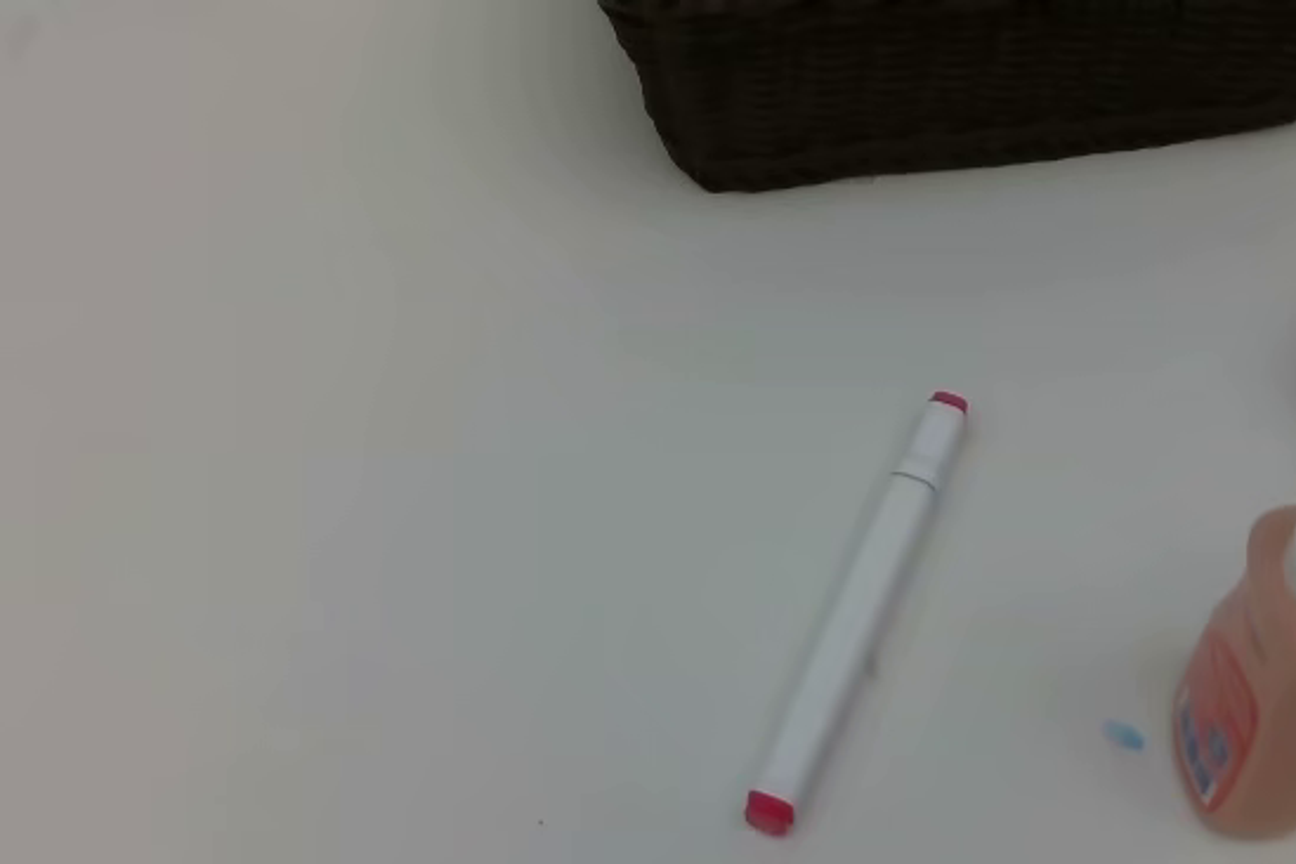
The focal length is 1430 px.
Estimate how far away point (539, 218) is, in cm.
49.5
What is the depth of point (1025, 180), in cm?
50.4
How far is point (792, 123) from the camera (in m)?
0.466
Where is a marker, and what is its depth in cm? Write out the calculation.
Position in the image: (860, 614)
Endpoints: (831, 601), (883, 624)
Apparent size = √((883 − 831)² + (624 − 601)²) = 57 px
Physical size ≈ 1.6 cm
Depth = focal length × physical size ÷ apparent size = 1430 × 1.6 ÷ 57 = 40.1 cm
